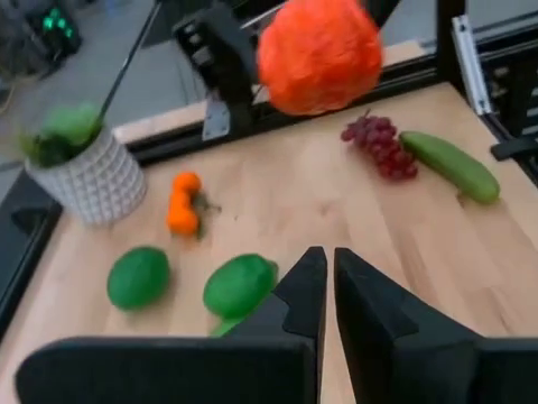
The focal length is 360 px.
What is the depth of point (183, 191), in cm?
55.3
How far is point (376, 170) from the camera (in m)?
0.528
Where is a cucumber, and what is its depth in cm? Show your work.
Location: (442, 156)
Opposite edges: (442, 175), (461, 150)
Apparent size = sqrt((461 - 442)^2 + (175 - 150)^2) = 31 px
Real size ≈ 3.9 cm
Distance from the camera = focal length * real size / apparent size = 360 * 3.9 / 31 = 45.3 cm
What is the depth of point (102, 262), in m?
0.546
